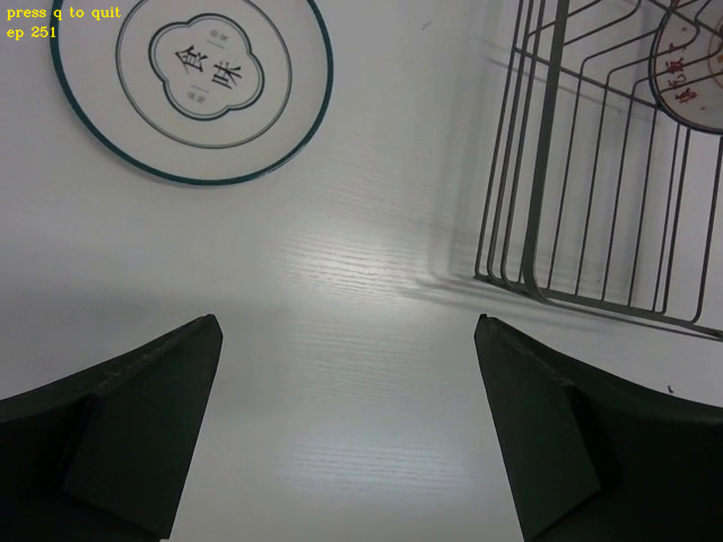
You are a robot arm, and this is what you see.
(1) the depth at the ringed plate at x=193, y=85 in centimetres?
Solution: 30.8 cm
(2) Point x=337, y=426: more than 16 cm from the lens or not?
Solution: Yes
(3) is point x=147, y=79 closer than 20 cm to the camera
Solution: No
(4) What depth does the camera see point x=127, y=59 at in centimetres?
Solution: 29.6 cm
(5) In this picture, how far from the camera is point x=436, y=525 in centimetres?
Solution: 36.4 cm
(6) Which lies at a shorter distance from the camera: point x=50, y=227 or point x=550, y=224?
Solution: Point x=50, y=227
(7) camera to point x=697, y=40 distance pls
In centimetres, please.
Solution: 38.2 cm
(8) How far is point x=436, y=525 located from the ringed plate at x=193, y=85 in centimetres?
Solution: 38.9 cm
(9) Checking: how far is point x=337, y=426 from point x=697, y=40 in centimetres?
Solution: 44.8 cm
